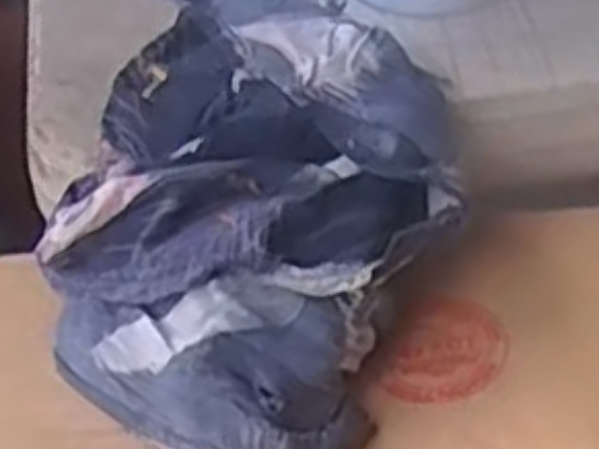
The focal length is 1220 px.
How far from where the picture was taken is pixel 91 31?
497 mm

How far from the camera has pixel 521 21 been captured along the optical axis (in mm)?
482

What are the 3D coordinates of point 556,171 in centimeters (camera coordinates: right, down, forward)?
(9.9, -2.0, 46.7)

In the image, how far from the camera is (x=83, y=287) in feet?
1.36

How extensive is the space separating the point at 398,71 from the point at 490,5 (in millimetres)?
85

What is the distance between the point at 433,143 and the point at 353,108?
0.03m

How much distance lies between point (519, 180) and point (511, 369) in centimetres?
8.5

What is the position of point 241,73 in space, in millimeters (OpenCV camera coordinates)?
(-21, -54, 433)

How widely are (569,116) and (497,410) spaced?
0.398 feet

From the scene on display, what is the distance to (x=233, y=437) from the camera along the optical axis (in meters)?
0.37

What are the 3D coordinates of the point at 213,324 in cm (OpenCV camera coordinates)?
(-2.7, 3.1, 38.6)

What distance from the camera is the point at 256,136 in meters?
0.41

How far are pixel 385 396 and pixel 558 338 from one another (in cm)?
6.2

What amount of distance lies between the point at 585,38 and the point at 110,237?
0.663ft

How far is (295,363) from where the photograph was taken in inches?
15.11

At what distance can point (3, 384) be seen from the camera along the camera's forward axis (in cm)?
41.5

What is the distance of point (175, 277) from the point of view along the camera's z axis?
1.296ft

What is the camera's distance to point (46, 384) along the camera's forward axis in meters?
0.41
